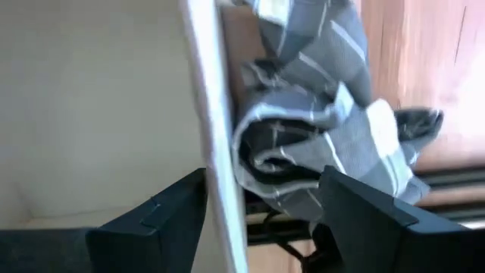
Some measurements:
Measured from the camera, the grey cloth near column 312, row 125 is 17.3 centimetres away.
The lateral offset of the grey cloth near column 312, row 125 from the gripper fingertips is 3.9 centimetres to the right.
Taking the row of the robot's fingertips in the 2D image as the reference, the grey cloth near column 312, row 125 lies above it.
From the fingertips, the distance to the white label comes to 15.9 centimetres.
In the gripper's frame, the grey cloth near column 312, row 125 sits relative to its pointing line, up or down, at 0.3 centimetres up.
